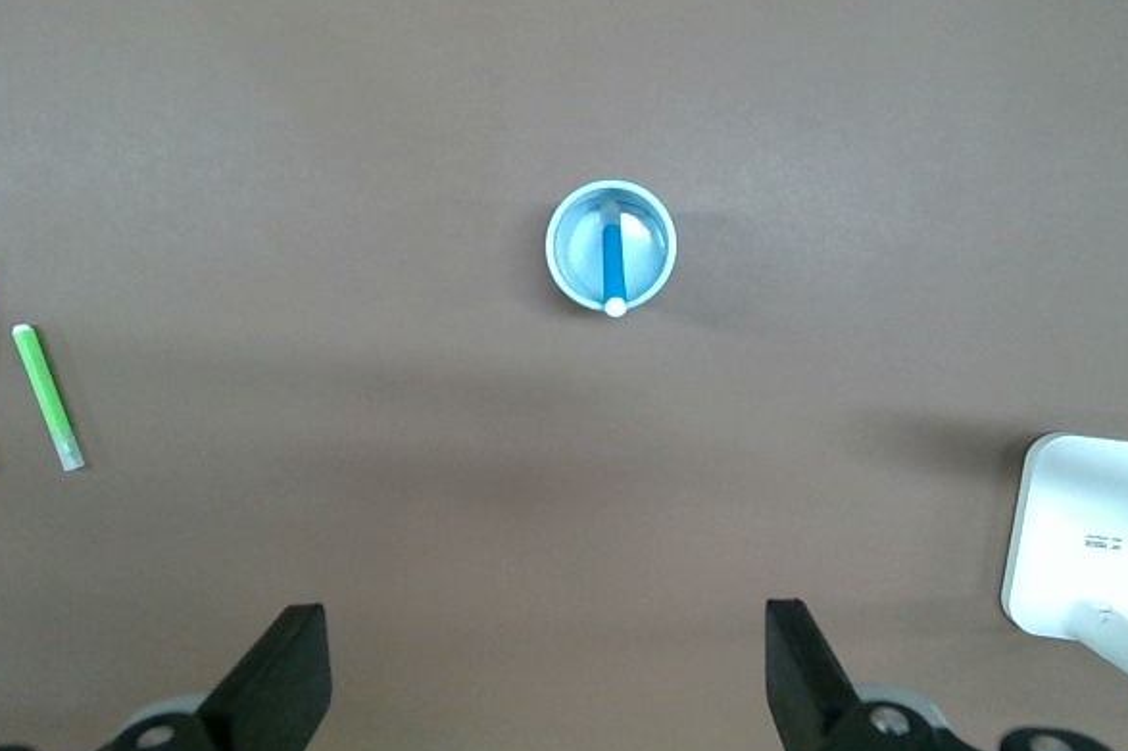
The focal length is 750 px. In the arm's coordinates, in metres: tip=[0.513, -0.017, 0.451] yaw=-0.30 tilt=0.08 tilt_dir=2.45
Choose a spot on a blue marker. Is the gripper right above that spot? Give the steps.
Blue marker: at (612, 237)
Spot straight below the gripper: (621, 372)
Gap right in the image ≈ -0.004 m
Gap up in the image ≈ 0.108 m
Image right, in the arm's axes = (cos(yaw), sin(yaw)) = (cos(-0.30), sin(-0.30)) = (0.955, -0.296)
Image up, in the arm's axes = (-sin(yaw), cos(yaw)) = (0.296, 0.955)
Move = gap right × image right + gap up × image up = -0.004 × (0.955, -0.296) + 0.108 × (0.296, 0.955) = (0.028, 0.104) m
New position = tip + move = (0.513, -0.017) + (0.028, 0.104) = (0.541, 0.087) m
Length of the move = √(0.028² + 0.104²) = 0.108 m
Lined up (within 0.02 m)? 0.108 ≥ 0.02, so no
